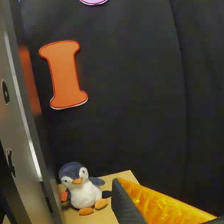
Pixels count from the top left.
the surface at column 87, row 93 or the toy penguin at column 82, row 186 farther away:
the surface at column 87, row 93
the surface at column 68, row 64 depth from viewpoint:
0.934 m
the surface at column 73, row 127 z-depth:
1.059 m
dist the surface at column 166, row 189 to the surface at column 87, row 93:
0.723 m
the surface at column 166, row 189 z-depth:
1.192 m
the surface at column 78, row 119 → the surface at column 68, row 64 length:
0.287 m
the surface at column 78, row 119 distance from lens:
1.053 m
